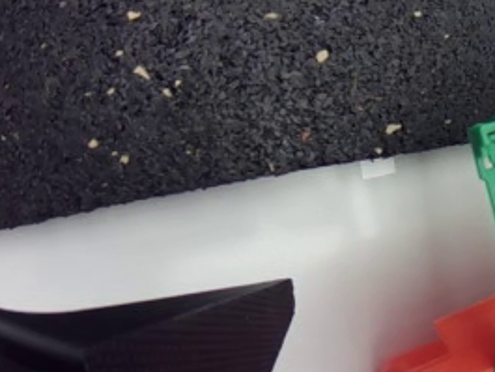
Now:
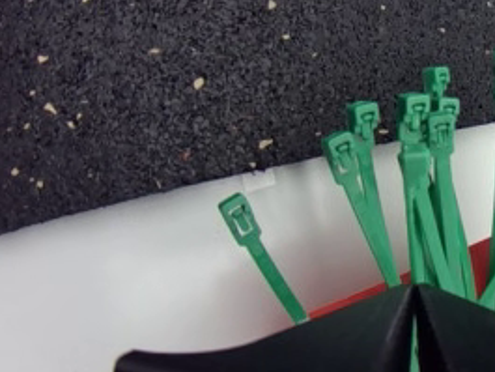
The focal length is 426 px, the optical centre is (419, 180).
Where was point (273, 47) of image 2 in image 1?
[404, 24]
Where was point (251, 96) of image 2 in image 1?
[379, 75]
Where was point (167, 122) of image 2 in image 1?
[284, 97]
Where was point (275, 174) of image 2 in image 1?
[396, 163]
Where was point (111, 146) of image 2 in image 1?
[216, 120]
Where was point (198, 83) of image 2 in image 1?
[322, 55]
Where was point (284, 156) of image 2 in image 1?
[413, 143]
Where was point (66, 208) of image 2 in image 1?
[156, 188]
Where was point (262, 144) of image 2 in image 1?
[390, 129]
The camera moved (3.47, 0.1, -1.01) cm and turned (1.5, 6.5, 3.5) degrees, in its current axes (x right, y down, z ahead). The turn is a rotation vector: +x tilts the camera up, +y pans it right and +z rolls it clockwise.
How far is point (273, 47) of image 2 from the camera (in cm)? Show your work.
Same point in image 1: (404, 24)
Lens distortion: too large to triangulate
Depth ≈ 16.7 cm
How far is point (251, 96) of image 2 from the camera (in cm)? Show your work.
Same point in image 1: (379, 75)
Lens distortion: too large to triangulate
Depth ≈ 16.3 cm
